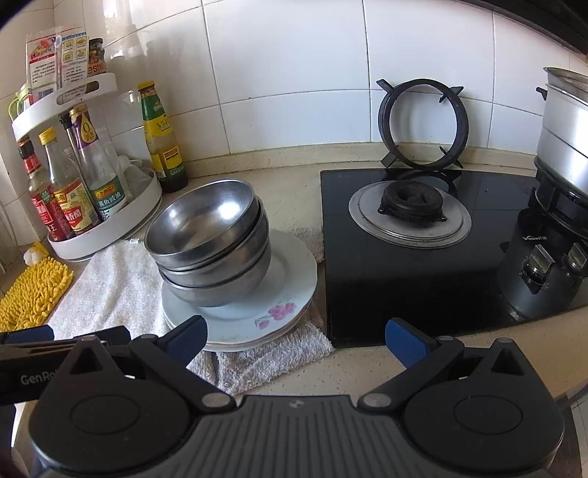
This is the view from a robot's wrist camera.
The point at (345, 340) is at a depth of 22.5 cm.
Relative to the camera, the point at (508, 209) sits at a depth of 33.6 cm.
The camera's distance to the point at (393, 293) comes out to 24.9 cm.
The point at (456, 264) sits 26.2 cm from the camera.
The point at (271, 102) lies at roughly 45.7 cm from the camera.
